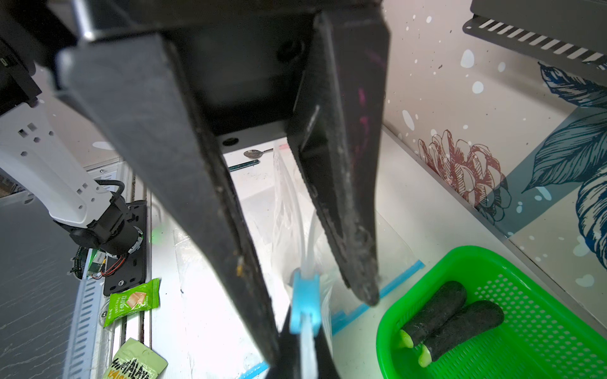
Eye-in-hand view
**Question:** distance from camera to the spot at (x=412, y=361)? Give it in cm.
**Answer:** 34.2 centimeters.

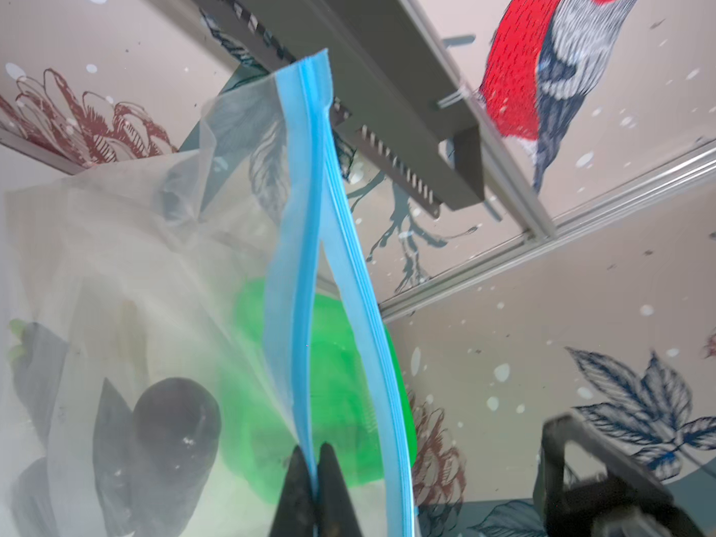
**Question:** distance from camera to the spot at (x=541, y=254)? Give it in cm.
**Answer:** 79.1 centimeters.

